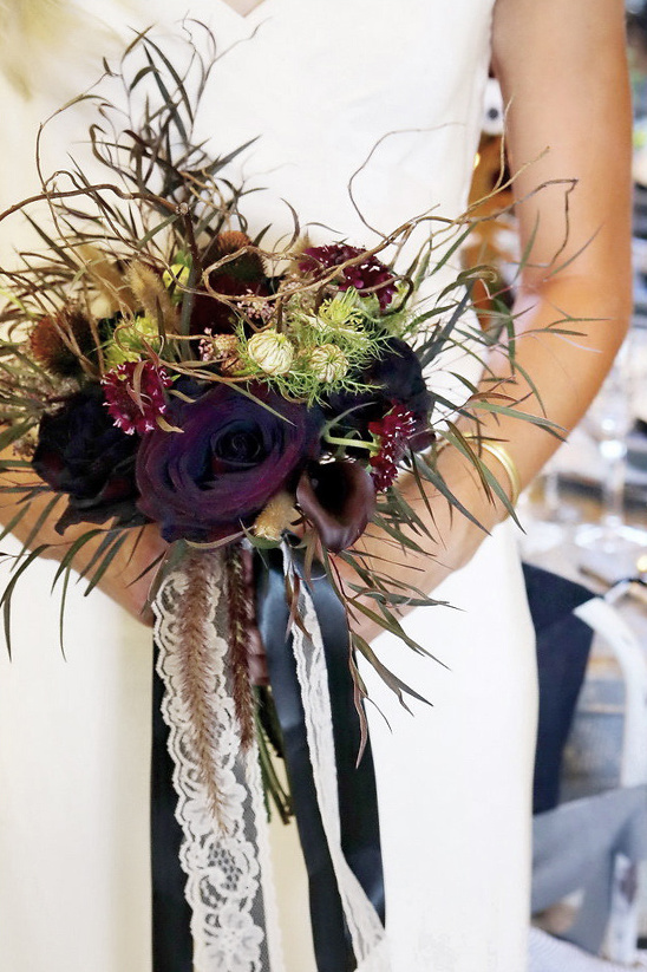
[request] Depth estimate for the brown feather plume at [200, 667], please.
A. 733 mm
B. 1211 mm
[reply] A.
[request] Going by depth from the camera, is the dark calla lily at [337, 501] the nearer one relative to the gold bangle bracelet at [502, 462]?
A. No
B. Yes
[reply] B.
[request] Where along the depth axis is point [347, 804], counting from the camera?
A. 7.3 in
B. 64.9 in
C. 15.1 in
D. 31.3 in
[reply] D.
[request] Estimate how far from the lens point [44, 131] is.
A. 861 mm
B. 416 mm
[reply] A.
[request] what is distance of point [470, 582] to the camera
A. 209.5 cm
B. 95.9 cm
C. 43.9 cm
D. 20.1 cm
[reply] B.
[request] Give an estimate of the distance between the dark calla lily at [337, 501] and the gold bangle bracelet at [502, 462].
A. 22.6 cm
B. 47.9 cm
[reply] A.
